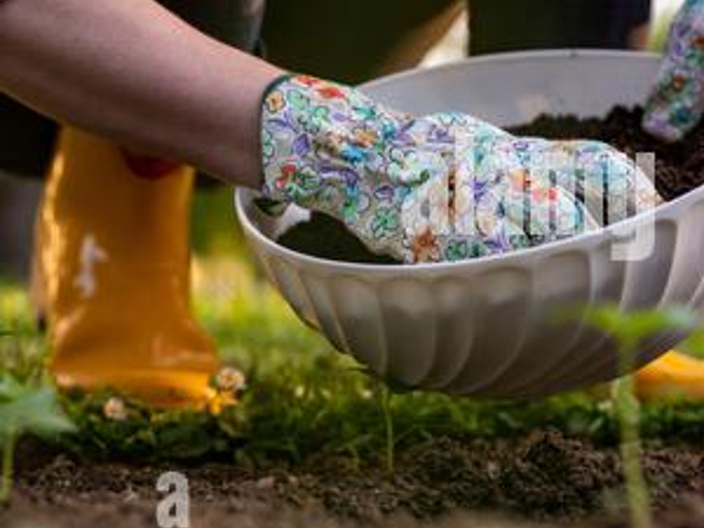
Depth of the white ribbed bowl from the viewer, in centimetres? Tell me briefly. Roughly 120 cm from the viewpoint.
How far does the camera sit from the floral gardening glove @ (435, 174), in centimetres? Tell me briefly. About 122 cm.
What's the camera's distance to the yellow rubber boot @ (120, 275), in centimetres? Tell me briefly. 164 cm from the camera.
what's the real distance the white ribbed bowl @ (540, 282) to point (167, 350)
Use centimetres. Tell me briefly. Roughly 50 cm in a straight line.
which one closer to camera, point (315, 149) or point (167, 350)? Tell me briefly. Going with point (315, 149).
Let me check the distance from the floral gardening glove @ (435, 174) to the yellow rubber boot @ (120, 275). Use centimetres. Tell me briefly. About 49 cm apart.
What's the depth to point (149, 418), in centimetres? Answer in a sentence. It's roughly 152 cm from the lens.
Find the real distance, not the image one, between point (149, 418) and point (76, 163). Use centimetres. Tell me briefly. Somewhere around 23 cm.
